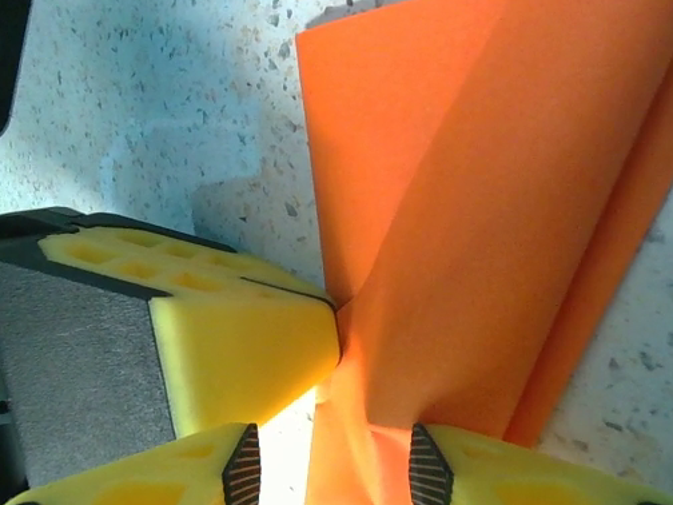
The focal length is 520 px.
Say the depth of the spot at (434, 144). Around 8.8 cm.
camera to the spot at (542, 315) distance pls Around 8.1 cm.
From where this photo was taken, how far away is the spot at (605, 108)? Its depth is about 6.9 cm.
How much distance separates the camera from the spot at (112, 405)? Estimated at 9.4 cm.
How much is the distance from the spot at (59, 374) to the spot at (538, 329)? My estimate is 8.4 cm.
